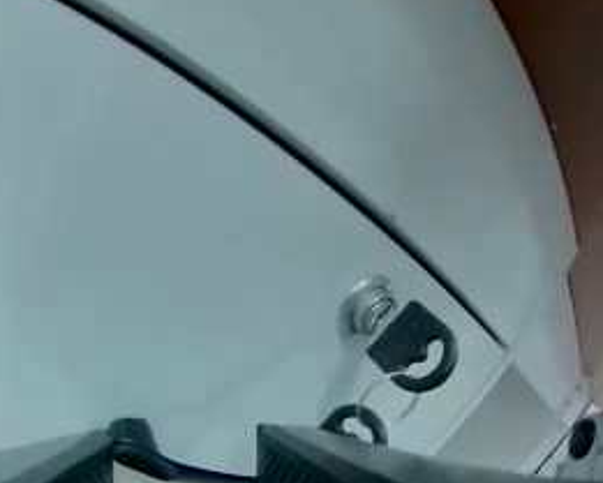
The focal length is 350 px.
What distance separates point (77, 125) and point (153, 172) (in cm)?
1.8

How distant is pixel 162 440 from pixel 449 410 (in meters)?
0.175

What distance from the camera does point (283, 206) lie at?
0.290ft

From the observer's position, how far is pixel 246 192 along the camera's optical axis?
81mm

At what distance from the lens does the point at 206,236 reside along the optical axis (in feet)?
0.261

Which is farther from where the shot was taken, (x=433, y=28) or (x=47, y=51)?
(x=433, y=28)

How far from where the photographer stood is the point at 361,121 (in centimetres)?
9.2

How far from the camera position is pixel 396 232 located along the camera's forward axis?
116 millimetres

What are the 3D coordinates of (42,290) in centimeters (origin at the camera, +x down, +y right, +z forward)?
(1.0, -5.5, 6.1)

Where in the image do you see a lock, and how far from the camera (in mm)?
[370, 301], 116 mm

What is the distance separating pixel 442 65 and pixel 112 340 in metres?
0.118

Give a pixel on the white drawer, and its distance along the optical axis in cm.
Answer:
(54, 211), 5.8 cm

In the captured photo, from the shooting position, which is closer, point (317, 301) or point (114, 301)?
point (114, 301)

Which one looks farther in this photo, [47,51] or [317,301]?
[317,301]

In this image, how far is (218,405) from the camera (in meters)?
0.101

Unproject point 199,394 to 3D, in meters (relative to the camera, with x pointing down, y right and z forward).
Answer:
(0.046, -0.028, 0.096)

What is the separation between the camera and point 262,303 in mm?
96

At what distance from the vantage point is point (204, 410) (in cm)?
9.9

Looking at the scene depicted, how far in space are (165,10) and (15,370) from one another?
0.089m
